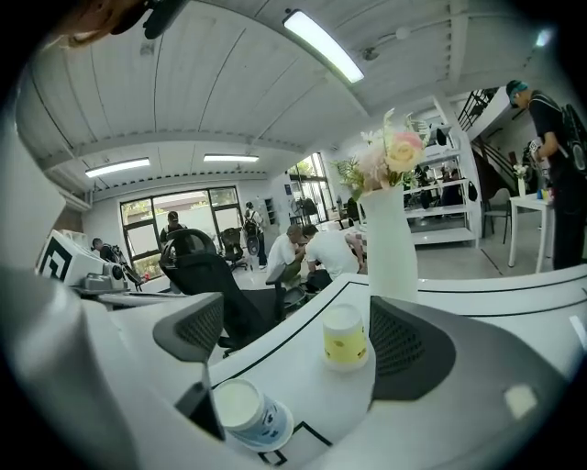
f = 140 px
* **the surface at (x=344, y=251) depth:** 130.0cm
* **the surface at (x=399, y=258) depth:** 18.4cm
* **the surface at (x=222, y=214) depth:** 420.7cm
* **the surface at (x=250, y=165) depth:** 403.1cm
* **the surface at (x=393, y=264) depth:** 19.0cm
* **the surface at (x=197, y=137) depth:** 183.7cm
